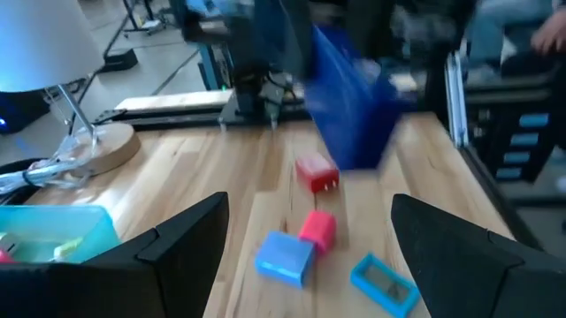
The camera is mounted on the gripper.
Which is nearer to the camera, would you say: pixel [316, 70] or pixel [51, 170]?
pixel [316, 70]

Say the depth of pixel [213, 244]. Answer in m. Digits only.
0.089

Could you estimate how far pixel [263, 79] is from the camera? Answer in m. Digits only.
0.576

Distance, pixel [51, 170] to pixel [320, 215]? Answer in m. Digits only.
0.458

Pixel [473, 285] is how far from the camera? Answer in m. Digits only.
0.067

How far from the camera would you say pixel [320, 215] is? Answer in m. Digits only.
0.342

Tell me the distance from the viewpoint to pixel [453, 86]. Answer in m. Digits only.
0.474

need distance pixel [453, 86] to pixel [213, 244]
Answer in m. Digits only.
0.512

